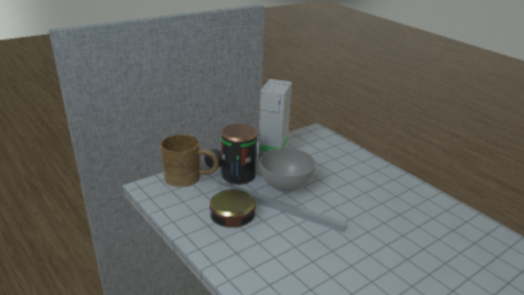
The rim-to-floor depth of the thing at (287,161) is 2.2 in.
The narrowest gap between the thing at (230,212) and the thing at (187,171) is 3.0 in.
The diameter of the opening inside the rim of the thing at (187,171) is 2.9 in.
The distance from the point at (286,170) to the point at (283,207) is 5.3 in.
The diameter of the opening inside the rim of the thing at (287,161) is 4.4 in.
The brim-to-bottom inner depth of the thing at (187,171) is 3.1 in.
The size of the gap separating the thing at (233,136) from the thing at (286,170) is 0.5 in.
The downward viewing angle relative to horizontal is 29 deg.
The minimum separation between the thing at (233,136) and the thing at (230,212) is 2.4 in.
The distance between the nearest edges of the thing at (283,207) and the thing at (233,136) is 0.7 in.
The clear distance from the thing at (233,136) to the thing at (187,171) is 0.3 in.
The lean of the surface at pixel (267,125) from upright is 0 deg.
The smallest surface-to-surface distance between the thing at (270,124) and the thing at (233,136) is 1.7 in.
